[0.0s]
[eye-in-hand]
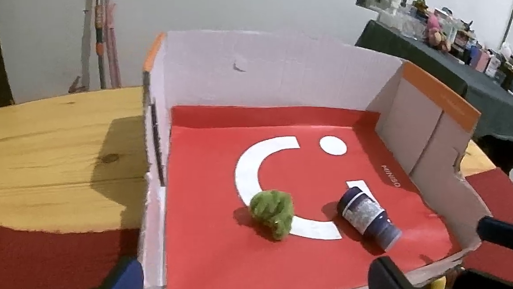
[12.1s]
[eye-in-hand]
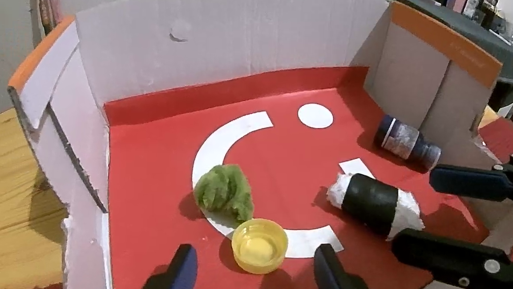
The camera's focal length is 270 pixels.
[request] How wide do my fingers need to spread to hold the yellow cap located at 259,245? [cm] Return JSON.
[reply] {"value_cm": 3.1}
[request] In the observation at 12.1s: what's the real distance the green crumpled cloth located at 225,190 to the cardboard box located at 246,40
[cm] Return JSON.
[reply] {"value_cm": 13.0}
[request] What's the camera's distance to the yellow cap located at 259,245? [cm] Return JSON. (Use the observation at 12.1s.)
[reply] {"value_cm": 14.8}
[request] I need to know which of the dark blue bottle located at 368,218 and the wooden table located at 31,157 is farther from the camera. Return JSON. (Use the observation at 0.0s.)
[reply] {"value": "wooden table"}
